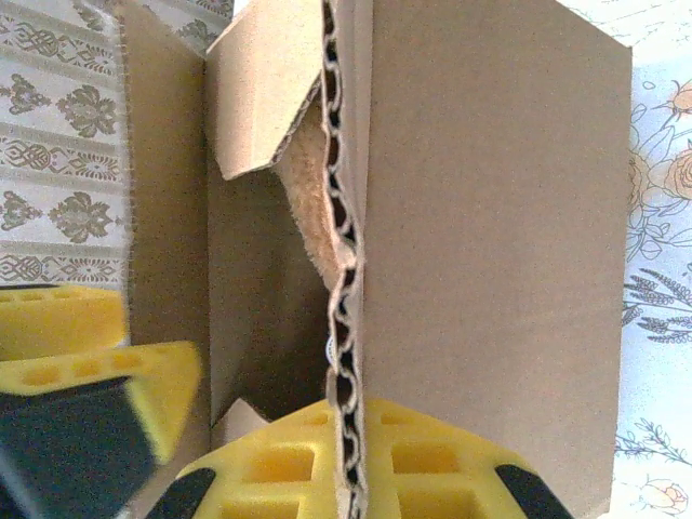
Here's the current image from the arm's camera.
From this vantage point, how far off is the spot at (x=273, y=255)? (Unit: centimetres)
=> 22.1cm.
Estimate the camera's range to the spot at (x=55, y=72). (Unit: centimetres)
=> 53.1cm.
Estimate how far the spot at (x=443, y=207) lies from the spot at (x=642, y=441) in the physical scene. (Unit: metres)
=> 0.191m.
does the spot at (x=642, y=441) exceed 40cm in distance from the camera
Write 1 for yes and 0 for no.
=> 0
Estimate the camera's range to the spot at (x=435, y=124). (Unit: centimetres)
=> 11.8cm.
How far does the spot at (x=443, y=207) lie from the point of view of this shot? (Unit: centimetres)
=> 12.2cm.
